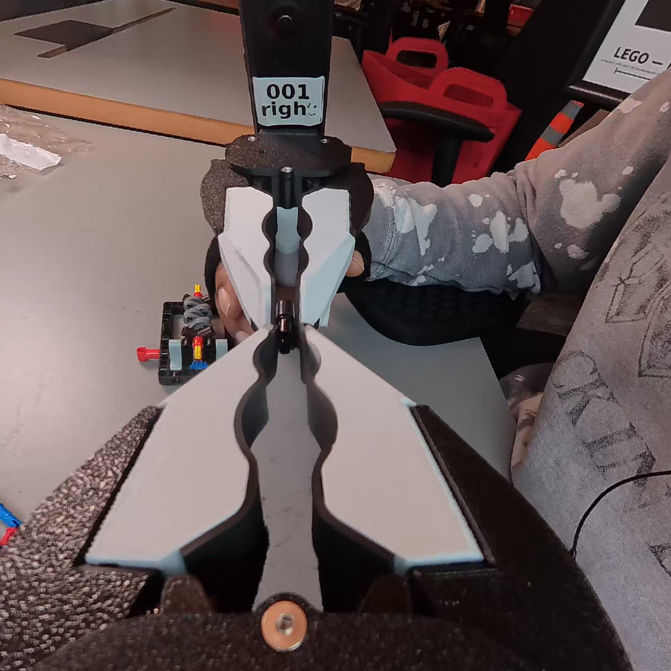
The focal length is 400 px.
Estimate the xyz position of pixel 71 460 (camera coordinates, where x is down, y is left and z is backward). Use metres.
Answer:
(0.074, 0.156, -0.212)

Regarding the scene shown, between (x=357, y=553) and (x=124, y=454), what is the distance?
0.050m

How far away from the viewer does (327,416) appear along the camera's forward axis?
99mm

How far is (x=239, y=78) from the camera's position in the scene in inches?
31.58

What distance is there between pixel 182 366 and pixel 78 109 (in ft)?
1.741

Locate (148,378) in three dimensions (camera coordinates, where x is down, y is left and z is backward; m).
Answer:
(0.032, 0.135, -0.269)

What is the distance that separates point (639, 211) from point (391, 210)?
0.541 ft

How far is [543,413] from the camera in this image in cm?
27.6

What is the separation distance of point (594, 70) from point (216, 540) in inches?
32.37

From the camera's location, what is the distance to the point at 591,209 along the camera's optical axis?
1.151 feet

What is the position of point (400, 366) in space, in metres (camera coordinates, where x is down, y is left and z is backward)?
(0.029, -0.052, -0.338)

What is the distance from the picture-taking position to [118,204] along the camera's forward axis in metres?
0.434

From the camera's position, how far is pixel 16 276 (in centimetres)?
31.4

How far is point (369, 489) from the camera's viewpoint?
0.243 ft

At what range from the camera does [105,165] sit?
1.629 feet

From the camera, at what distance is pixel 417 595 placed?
0.192 feet

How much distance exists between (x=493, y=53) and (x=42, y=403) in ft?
15.791

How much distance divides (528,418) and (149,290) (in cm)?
32.8
